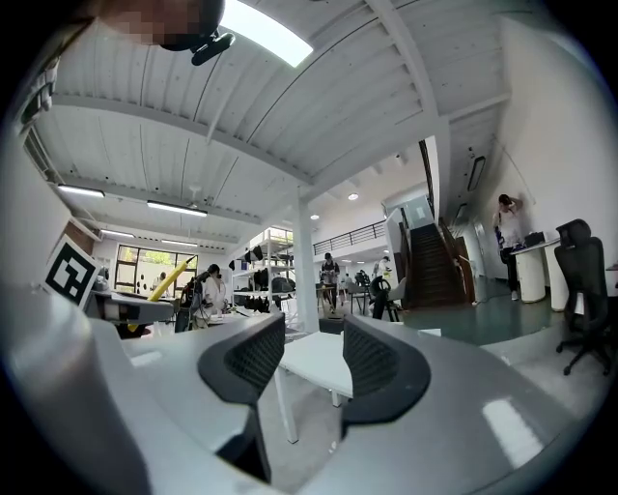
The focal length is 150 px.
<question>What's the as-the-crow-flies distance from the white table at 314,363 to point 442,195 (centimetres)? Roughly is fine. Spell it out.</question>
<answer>three hundred ninety-five centimetres</answer>
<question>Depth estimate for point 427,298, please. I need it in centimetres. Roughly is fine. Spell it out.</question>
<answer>two hundred seventy-four centimetres</answer>
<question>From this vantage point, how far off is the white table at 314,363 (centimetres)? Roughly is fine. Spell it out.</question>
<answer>fifty-three centimetres</answer>
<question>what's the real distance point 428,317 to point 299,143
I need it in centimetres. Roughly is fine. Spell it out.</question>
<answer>three hundred thirty-six centimetres</answer>
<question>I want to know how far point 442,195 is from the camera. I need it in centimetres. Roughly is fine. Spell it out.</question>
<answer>two hundred fifty-nine centimetres</answer>
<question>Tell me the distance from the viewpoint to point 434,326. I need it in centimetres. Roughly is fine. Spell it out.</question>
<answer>one hundred fifty-five centimetres</answer>
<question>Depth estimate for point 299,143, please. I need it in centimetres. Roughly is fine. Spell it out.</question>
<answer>one hundred sixty-nine centimetres</answer>
